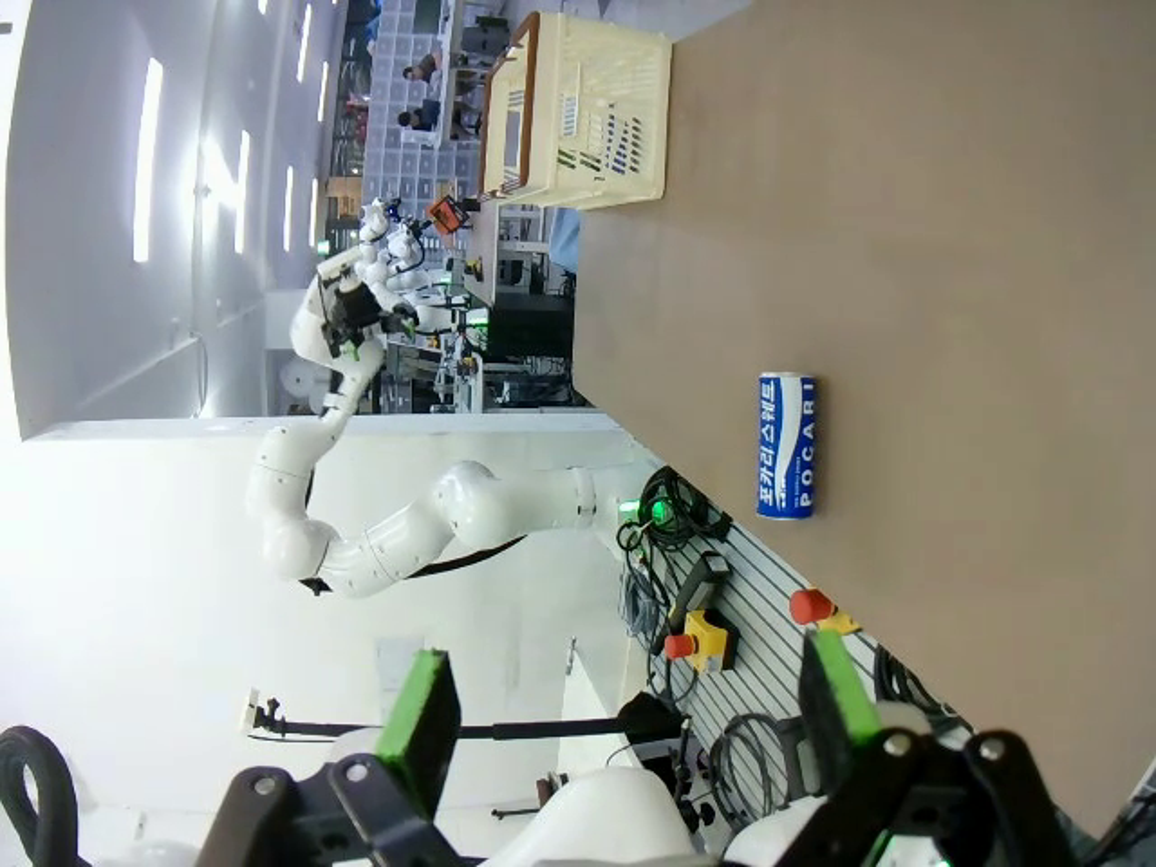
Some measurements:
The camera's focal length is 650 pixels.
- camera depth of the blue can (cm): 56.4
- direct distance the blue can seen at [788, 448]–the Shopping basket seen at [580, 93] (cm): 55.8
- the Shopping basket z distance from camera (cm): 78.8
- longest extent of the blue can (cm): 13.0
